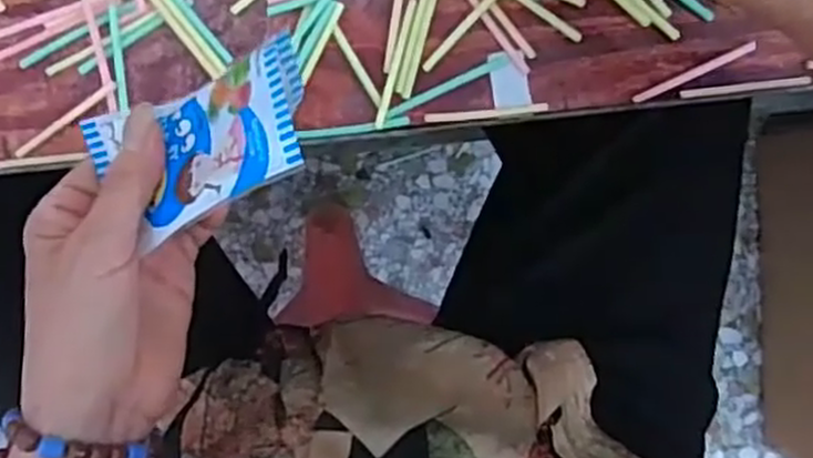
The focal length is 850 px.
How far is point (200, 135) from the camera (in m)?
0.317
